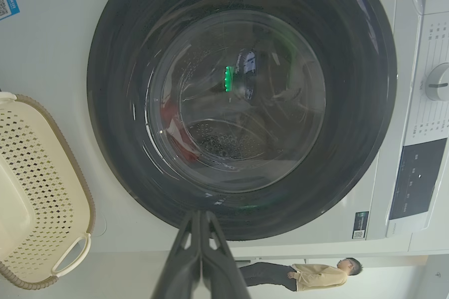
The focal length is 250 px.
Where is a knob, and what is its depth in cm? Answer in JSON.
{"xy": [447, 80], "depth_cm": 32.8}
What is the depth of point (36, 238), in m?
0.42
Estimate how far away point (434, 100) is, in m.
0.35
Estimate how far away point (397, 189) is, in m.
0.43
